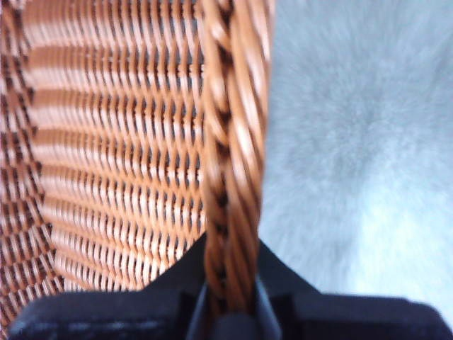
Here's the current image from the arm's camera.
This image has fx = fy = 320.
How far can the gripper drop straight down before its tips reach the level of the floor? 0.066m
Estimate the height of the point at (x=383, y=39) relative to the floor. 0.000m
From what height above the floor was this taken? 0.169m
